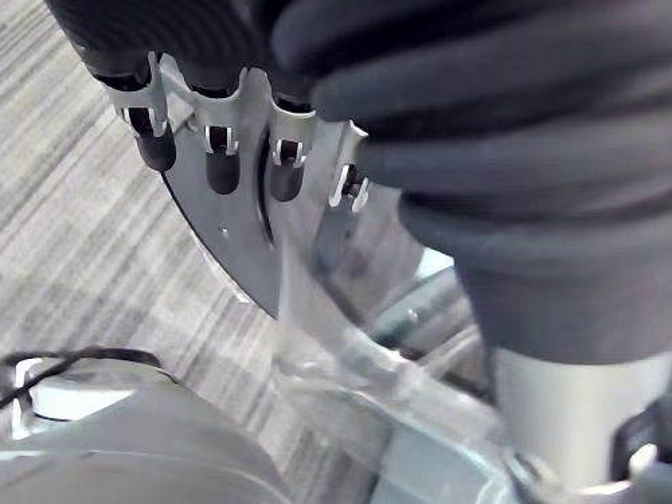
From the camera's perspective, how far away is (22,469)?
138 millimetres

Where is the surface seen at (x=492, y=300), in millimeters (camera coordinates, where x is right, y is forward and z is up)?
(26, 69, -8)

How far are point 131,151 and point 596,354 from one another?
0.612 meters

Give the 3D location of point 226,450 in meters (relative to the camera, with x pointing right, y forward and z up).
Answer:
(-0.053, 0.194, -0.097)

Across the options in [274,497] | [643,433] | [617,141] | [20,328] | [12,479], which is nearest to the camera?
[617,141]

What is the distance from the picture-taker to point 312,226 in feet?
0.652

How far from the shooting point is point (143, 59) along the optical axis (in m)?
0.102

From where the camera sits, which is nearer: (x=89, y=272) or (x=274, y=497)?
(x=274, y=497)

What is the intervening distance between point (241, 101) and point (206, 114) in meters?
0.014

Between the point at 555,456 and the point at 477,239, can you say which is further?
the point at 555,456

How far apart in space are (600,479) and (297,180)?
123mm

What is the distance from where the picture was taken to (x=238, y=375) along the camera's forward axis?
21.41 inches

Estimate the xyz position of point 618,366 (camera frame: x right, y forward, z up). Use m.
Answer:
(0.045, 0.067, -0.018)

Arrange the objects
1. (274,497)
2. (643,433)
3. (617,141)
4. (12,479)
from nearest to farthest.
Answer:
(617,141) → (643,433) → (12,479) → (274,497)

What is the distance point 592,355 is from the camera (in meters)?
0.066

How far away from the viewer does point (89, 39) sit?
3.43 inches

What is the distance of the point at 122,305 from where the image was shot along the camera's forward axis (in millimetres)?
511

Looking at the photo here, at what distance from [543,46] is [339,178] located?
10.7 cm

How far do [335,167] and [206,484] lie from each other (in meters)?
0.138

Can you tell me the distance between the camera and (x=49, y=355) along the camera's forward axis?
472 mm

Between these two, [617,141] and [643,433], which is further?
[643,433]

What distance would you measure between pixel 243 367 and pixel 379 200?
431 mm

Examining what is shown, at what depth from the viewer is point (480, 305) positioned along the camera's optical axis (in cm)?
7.1
